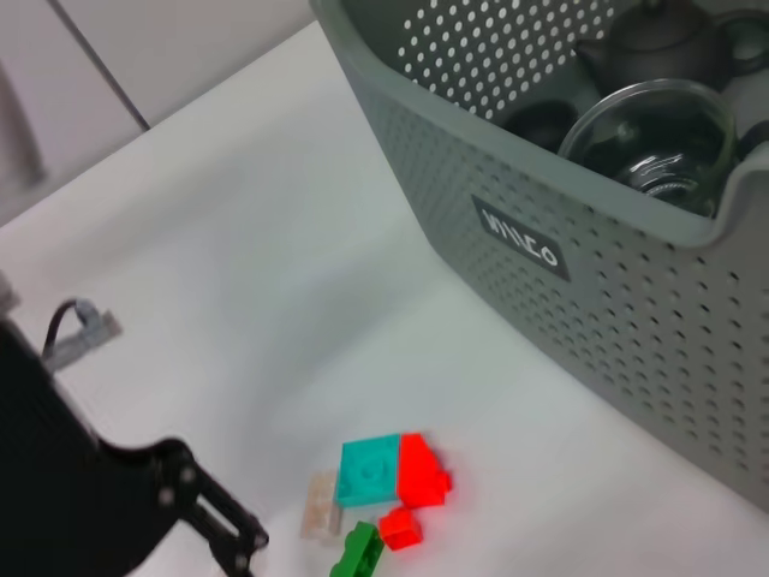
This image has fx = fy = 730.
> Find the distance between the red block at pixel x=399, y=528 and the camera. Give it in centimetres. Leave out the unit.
32.0
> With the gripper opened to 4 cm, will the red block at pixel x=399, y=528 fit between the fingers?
yes
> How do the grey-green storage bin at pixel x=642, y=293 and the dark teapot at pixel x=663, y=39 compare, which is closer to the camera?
grey-green storage bin
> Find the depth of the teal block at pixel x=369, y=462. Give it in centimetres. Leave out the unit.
35.2
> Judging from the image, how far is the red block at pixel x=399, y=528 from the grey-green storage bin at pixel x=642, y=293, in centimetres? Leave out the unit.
15.5
